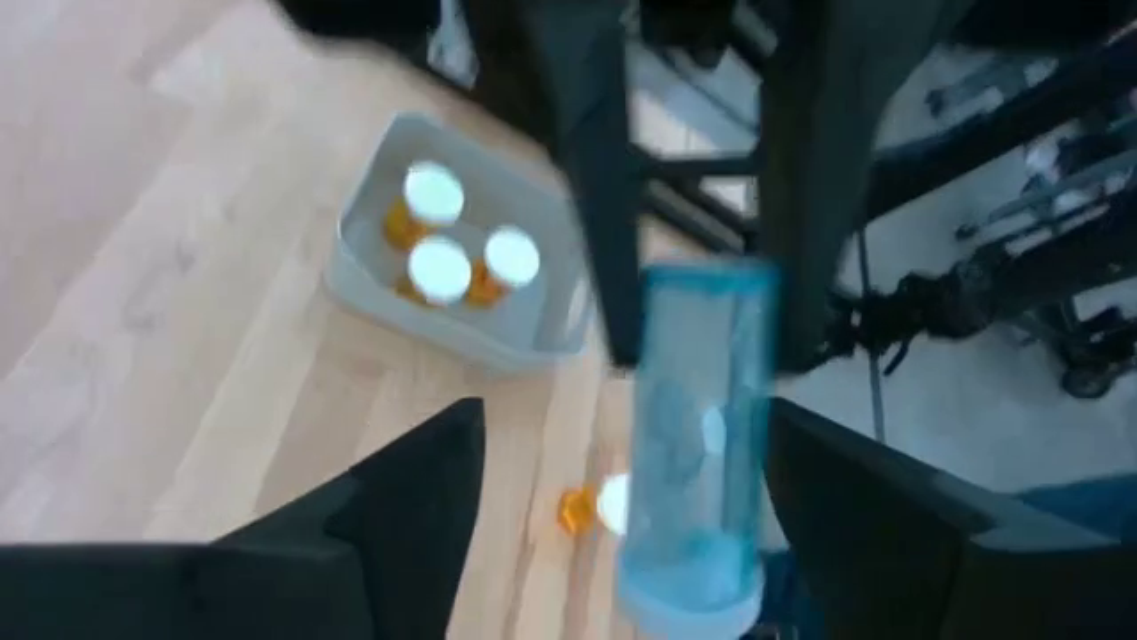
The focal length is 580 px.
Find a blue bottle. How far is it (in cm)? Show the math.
Position in the image: (699, 443)
Endpoints: (631, 445), (764, 451)
Size in the image = sqrt((764 - 631)^2 + (451 - 445)^2) = 133 px
True size: about 2.2 cm
Depth = focal length * true size / size in the image = 580 * 2.2 / 133 = 9.6 cm
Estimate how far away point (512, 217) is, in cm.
49.8
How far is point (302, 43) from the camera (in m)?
0.479
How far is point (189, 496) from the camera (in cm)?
33.4
